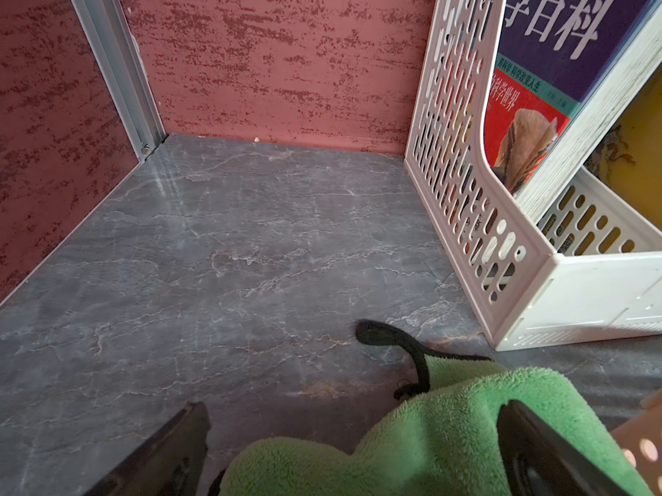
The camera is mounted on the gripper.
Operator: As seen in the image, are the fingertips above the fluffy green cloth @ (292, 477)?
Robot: yes
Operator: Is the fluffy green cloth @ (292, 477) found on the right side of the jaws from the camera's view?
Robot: no
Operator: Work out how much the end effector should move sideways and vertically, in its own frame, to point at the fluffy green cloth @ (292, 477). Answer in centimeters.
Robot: left 2.6, then down 5.1
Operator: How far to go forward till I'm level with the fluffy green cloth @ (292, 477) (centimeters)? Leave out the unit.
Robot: 0.9
